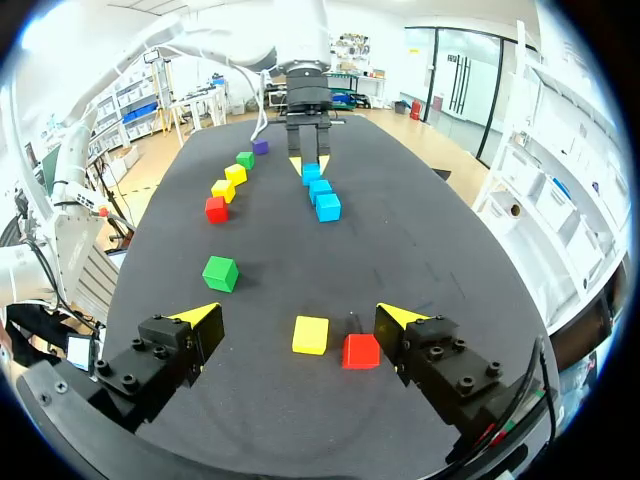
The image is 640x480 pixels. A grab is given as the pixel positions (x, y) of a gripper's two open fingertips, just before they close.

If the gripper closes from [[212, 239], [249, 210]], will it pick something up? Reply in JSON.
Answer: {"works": false, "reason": "misses"}

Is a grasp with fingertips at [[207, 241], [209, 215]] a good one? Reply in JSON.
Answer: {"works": false, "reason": "finger_hits_object"}

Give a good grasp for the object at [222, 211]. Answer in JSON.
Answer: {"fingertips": [[203, 216], [234, 210]]}

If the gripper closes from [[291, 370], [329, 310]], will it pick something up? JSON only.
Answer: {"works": true}

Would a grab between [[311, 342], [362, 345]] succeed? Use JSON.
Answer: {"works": false, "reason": "finger_hits_object"}

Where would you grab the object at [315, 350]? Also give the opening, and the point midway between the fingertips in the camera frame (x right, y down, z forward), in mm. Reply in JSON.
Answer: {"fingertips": [[284, 335], [335, 341]], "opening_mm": 52, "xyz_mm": [3, 106, 192]}

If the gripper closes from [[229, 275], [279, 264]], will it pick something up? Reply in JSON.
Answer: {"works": false, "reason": "finger_hits_object"}

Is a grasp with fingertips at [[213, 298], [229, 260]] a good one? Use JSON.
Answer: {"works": true}

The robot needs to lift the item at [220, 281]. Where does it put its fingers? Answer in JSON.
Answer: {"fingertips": [[200, 283], [247, 273]]}

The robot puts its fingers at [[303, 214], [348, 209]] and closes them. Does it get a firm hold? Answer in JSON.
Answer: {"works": true}

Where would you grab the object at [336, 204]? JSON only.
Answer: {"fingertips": [[309, 213], [343, 210]]}

